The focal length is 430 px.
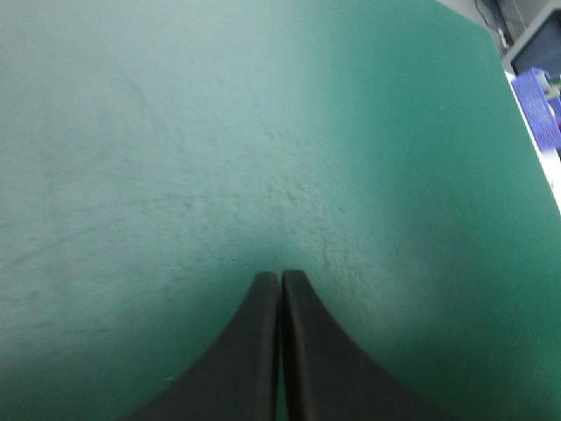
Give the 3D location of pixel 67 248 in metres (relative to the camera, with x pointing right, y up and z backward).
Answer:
(-0.106, -0.030, -0.220)

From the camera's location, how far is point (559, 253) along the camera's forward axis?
0.677m

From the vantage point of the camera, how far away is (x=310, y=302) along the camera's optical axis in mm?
97

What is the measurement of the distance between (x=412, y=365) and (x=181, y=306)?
0.213 meters

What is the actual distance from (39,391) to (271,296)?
0.152m

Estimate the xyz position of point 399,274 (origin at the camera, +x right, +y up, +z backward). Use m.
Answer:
(0.110, -0.077, -0.393)

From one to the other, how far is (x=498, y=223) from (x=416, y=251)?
0.687ft

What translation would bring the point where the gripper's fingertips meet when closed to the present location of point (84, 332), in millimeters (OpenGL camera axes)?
(-95, -38, -92)

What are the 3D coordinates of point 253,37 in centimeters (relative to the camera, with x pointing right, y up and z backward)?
(-2.1, 13.3, -38.0)

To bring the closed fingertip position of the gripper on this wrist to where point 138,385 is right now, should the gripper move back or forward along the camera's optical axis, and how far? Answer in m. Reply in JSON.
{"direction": "forward", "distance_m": 0.099}

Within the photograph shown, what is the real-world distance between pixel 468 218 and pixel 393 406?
1.654 ft

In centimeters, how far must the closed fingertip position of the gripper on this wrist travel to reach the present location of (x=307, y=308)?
2.7

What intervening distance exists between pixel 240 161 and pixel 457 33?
0.594 m

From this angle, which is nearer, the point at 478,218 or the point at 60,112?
the point at 60,112

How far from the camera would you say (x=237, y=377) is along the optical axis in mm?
70

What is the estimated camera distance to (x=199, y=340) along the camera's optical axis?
0.248 m

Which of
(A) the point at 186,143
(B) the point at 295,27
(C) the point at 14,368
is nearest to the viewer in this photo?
(C) the point at 14,368

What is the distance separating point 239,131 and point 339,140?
12.0cm

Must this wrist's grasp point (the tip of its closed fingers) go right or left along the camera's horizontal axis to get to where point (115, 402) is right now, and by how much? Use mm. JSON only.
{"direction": "left", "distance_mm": 79}

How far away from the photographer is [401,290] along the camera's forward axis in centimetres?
38.6

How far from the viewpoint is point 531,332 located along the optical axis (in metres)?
0.514

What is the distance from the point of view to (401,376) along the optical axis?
0.345m

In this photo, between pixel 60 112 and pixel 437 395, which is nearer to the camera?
pixel 60 112

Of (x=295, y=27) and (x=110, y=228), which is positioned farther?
(x=295, y=27)

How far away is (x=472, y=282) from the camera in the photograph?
46.7 cm

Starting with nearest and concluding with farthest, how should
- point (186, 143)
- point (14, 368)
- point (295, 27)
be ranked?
point (14, 368), point (186, 143), point (295, 27)

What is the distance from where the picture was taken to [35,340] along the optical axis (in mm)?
198
